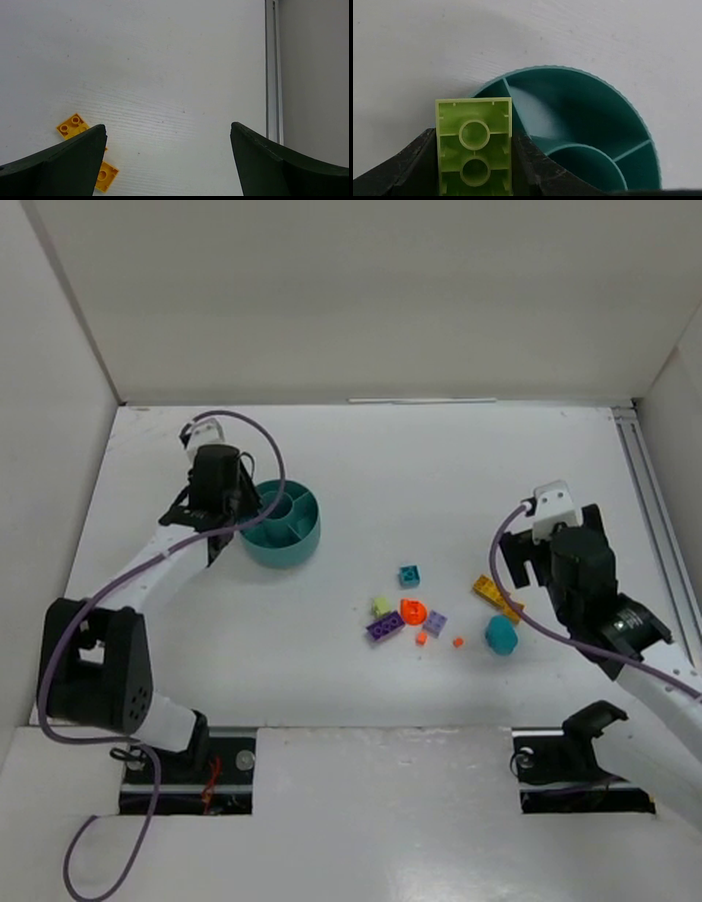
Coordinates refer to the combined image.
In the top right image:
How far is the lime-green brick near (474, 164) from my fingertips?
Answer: 1.6 centimeters
